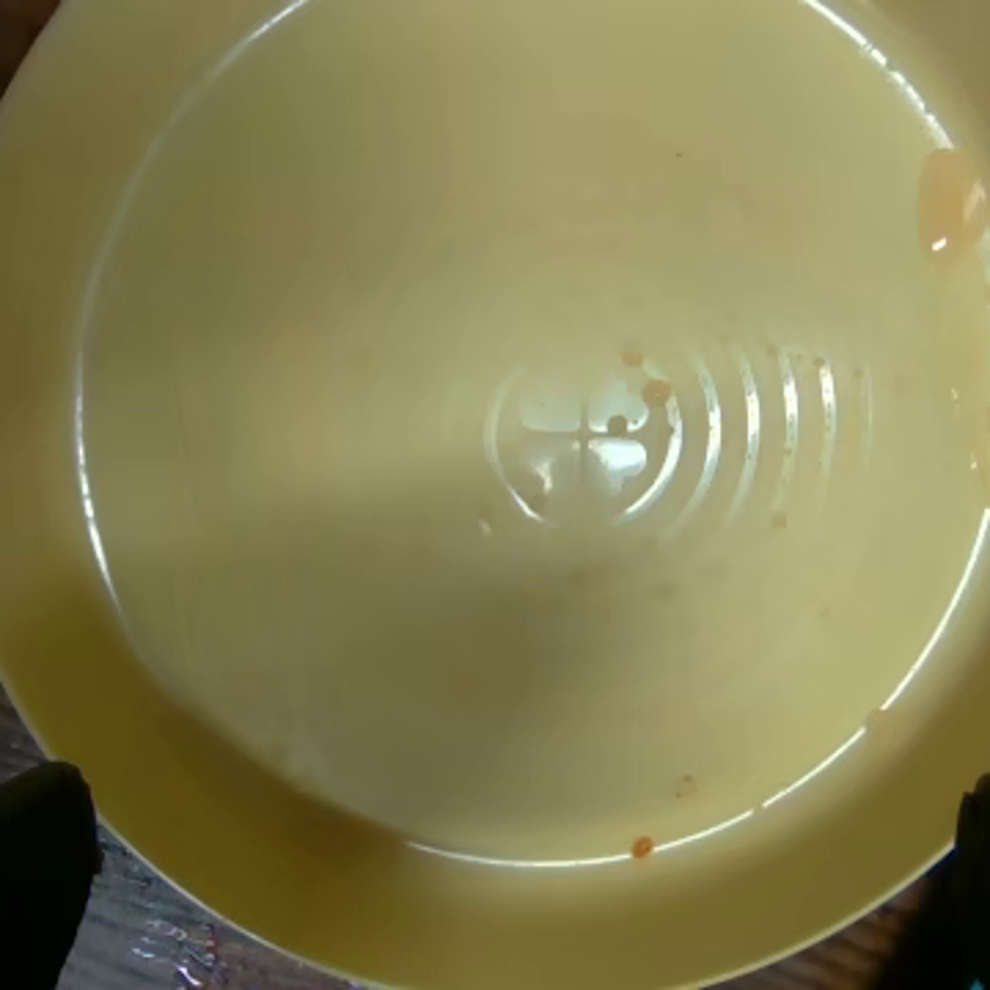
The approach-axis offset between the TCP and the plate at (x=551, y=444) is 77 millimetres.
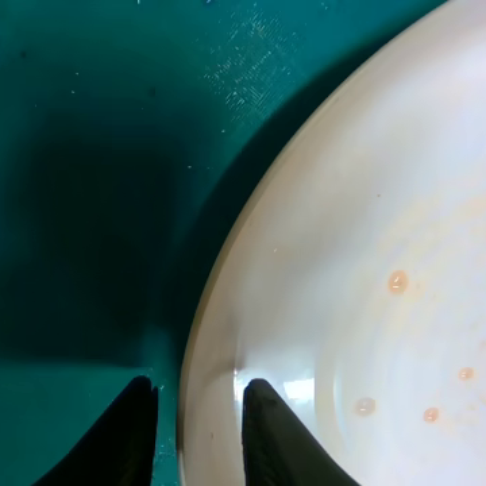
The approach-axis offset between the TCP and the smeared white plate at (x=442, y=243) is 27 millimetres.
